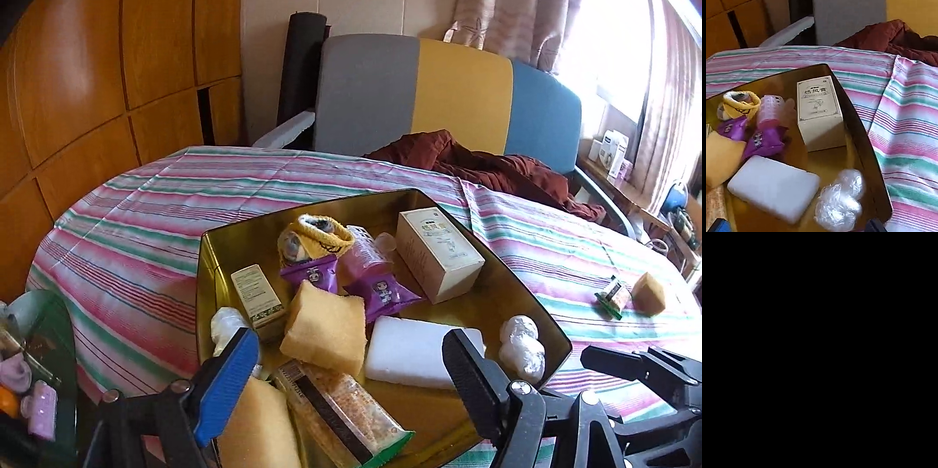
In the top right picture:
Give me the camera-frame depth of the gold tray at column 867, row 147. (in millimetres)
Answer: Looks like 195 mm.
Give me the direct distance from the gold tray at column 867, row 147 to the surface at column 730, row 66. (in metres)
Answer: Approximately 0.564 m.
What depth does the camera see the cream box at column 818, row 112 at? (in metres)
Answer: About 0.239 m from the camera.
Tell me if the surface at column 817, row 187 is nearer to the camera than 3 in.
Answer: No
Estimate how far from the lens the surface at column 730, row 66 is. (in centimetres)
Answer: Approximately 60.2 cm.
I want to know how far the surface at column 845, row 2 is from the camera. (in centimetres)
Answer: 90.0 cm, roughly.
